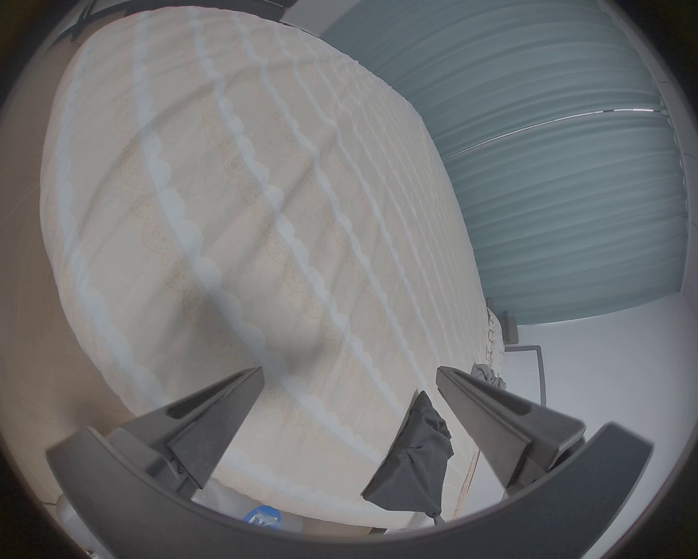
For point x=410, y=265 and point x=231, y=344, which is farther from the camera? Point x=410, y=265
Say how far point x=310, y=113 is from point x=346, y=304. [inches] 10.0 inches
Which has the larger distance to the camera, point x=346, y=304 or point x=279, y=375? Point x=346, y=304
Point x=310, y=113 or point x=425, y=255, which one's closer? Point x=310, y=113
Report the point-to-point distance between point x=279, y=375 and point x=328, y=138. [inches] 10.9 inches
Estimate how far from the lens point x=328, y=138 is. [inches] 8.5 inches
